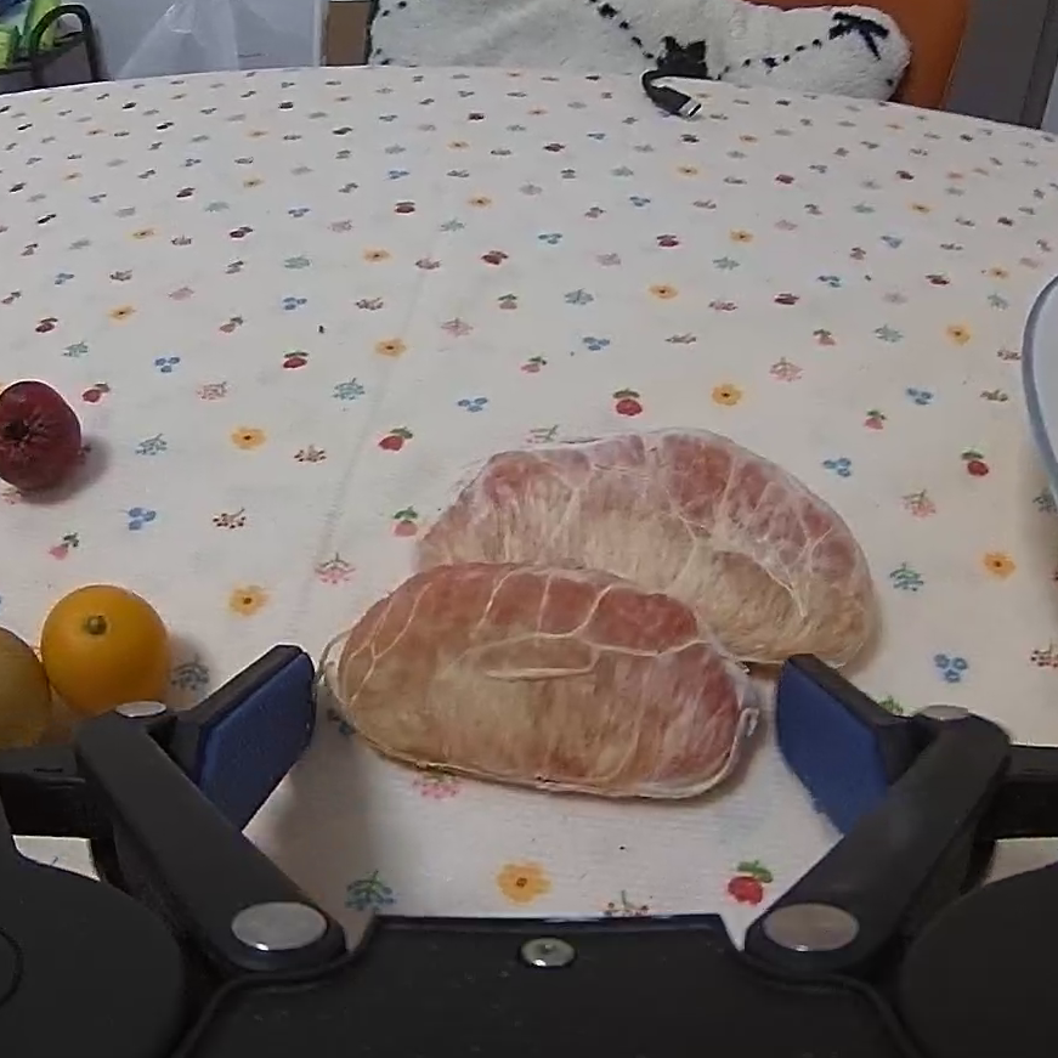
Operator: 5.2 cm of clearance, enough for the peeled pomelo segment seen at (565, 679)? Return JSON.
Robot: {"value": true}
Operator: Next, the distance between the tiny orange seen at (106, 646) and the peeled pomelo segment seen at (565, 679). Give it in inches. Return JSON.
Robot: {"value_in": 3.2}
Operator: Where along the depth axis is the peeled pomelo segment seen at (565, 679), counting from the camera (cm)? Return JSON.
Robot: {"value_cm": 14.8}
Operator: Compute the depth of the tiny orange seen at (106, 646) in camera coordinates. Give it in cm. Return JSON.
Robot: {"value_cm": 14.4}
